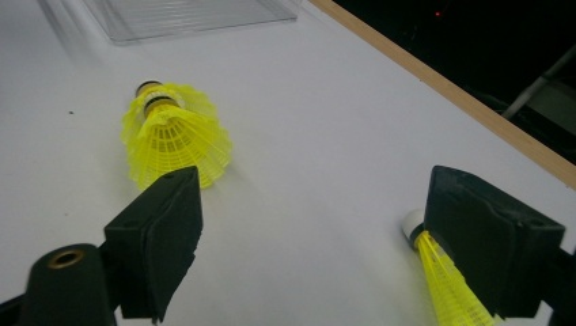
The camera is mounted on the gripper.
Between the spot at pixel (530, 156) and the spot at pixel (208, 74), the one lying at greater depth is the spot at pixel (530, 156).
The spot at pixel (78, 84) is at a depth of 25.2 cm.
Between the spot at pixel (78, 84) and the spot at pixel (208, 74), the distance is 11.4 cm.
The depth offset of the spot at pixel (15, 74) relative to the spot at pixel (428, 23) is -159.3 cm.
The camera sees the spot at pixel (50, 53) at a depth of 26.9 cm.
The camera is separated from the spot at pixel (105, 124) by 23.1 cm.
